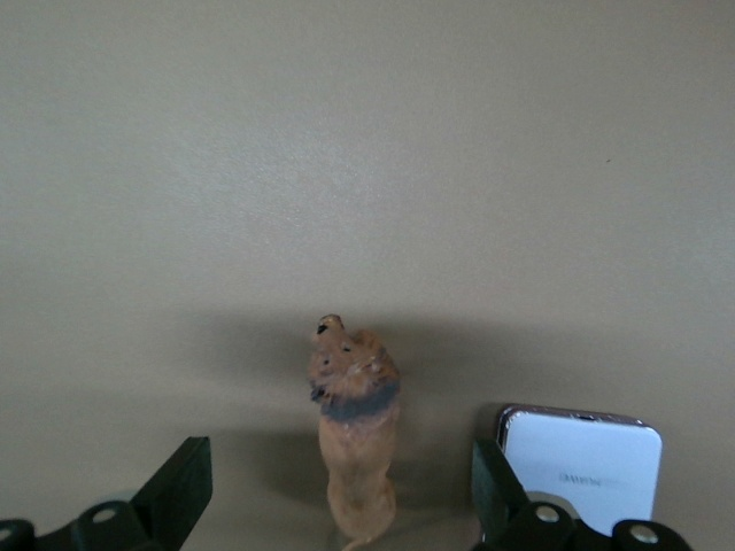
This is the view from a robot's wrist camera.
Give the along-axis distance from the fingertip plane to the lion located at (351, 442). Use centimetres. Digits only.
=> 0.6
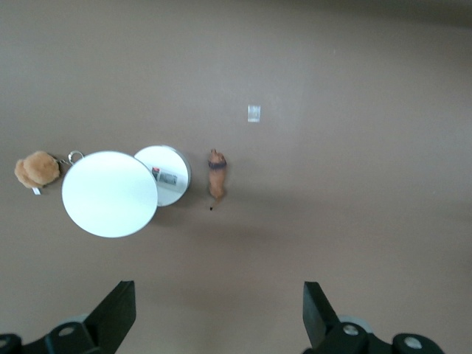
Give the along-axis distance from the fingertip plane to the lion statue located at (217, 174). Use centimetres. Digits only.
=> 37.1
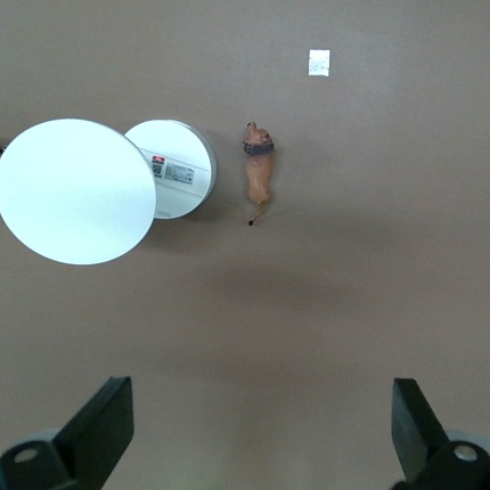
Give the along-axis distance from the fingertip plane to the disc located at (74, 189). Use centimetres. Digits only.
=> 18.2
